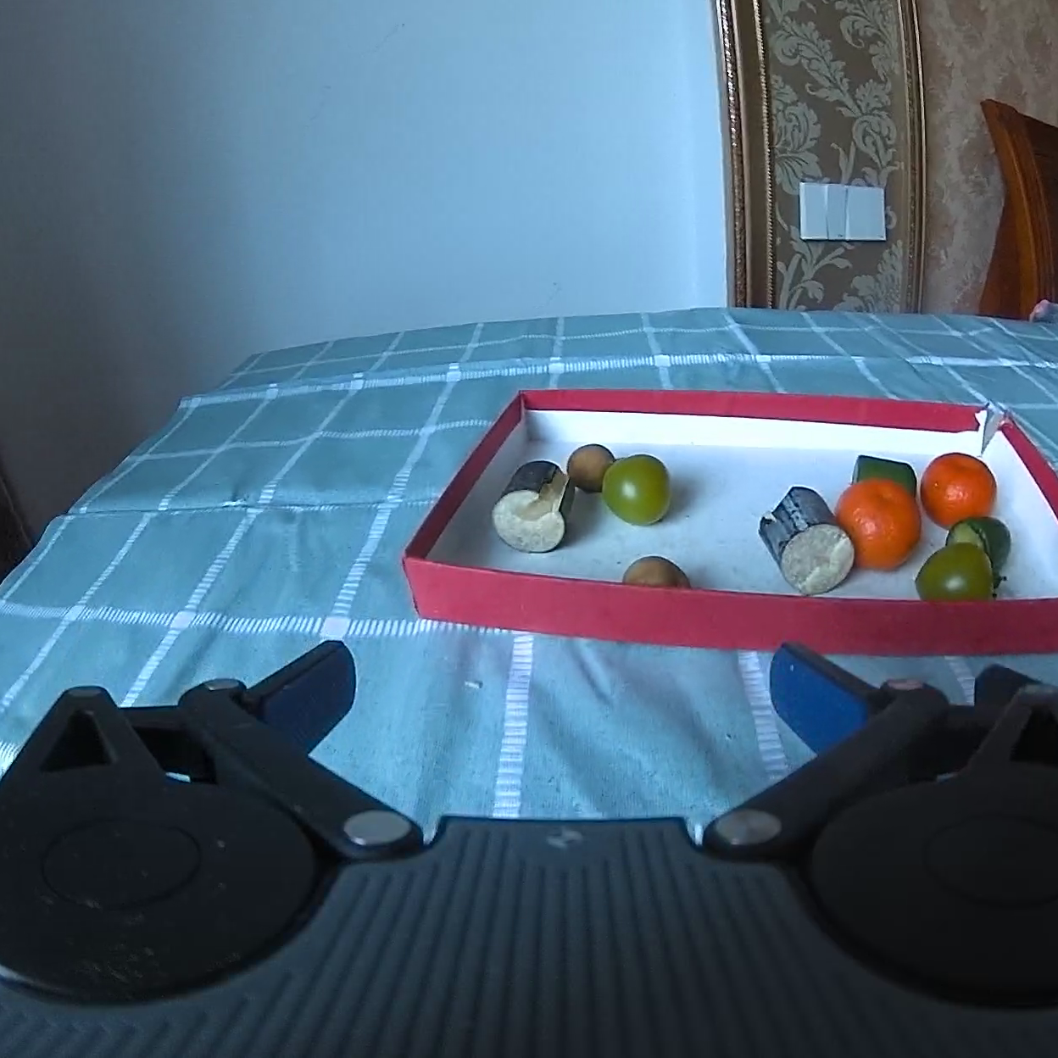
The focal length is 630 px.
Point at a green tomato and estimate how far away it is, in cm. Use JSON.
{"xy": [635, 489], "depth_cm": 30.8}
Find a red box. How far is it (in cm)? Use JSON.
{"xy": [734, 451], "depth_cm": 38.1}
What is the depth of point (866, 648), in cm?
22.6
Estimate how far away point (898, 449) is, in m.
0.365
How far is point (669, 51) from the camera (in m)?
0.758
